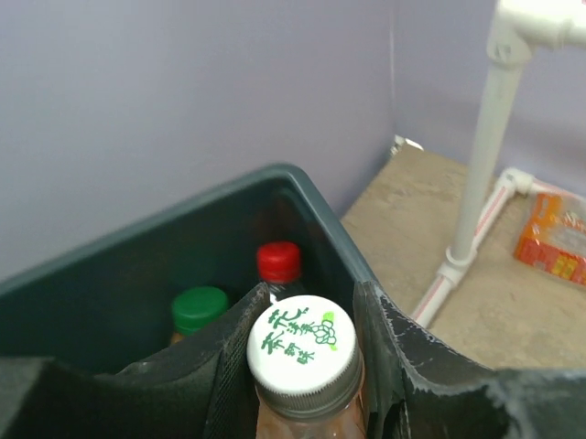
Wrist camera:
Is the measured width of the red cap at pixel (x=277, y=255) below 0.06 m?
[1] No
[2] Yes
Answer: 2
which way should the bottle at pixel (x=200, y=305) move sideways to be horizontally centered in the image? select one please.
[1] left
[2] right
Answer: 2
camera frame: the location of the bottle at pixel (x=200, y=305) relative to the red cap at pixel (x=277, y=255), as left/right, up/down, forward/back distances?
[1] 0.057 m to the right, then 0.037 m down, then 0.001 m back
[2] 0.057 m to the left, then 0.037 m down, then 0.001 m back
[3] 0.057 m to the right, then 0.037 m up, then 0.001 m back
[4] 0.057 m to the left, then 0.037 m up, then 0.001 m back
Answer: 2
